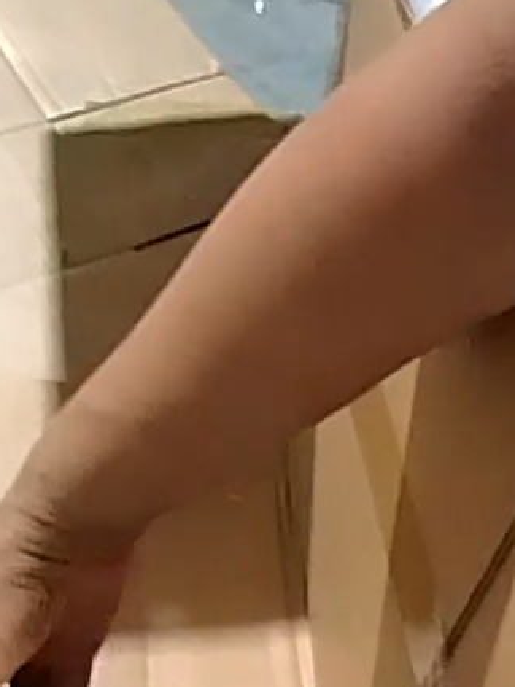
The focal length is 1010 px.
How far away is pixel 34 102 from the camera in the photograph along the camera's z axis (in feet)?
2.689

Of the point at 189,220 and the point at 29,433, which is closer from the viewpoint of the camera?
the point at 29,433

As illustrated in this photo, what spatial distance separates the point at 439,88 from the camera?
24.7 cm

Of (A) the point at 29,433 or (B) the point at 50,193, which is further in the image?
(B) the point at 50,193

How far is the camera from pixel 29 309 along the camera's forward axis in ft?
2.163

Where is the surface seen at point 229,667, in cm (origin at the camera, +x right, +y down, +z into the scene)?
(-1.4, 16.4, 49.9)

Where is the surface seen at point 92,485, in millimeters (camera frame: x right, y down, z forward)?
(-54, 46, 326)

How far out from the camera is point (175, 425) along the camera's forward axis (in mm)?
311

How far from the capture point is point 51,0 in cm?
94.2

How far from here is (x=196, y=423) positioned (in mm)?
310

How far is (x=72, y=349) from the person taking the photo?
639 millimetres

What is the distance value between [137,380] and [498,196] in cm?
11.6

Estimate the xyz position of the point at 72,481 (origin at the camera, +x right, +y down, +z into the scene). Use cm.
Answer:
(-6.1, 4.5, 32.7)

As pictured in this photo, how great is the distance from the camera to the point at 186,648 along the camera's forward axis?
0.501 m

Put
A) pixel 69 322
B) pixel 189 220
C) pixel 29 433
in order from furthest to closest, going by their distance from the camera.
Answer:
1. pixel 189 220
2. pixel 69 322
3. pixel 29 433

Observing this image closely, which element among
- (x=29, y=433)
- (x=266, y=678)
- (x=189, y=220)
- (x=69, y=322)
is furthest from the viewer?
(x=189, y=220)

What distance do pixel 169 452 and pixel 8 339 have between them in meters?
0.344

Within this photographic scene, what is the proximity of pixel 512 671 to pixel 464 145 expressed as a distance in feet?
0.457

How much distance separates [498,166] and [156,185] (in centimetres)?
53.5

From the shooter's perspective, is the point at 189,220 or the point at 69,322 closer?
the point at 69,322

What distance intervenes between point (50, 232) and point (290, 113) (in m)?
0.235

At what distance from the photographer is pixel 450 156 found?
0.251m

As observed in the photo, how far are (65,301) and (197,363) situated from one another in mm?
386
